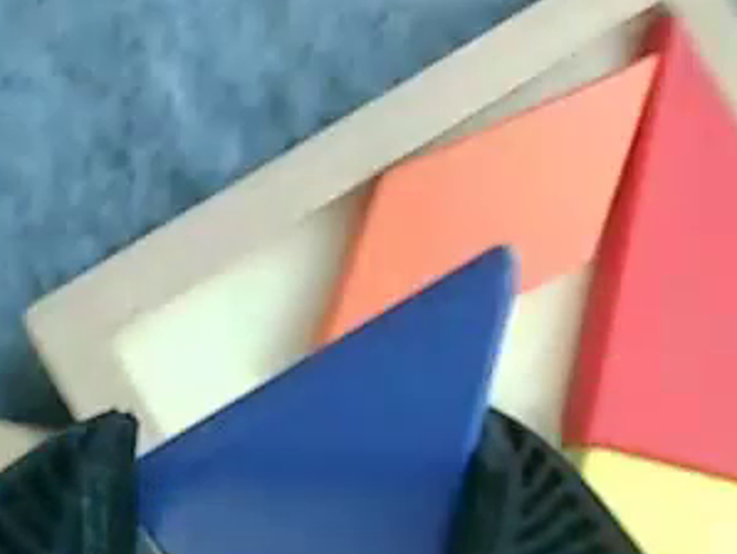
distance camera point [391, 424]
Roughly is fine. Write numbers in words.
eleven centimetres
Point to a dark blue triangle.
[337, 510]
Not the pixel distance, the real one: how far is point [129, 265] from point [335, 275]? Roughly is fine. Write numbers in words.
three centimetres
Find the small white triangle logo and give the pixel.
not in view
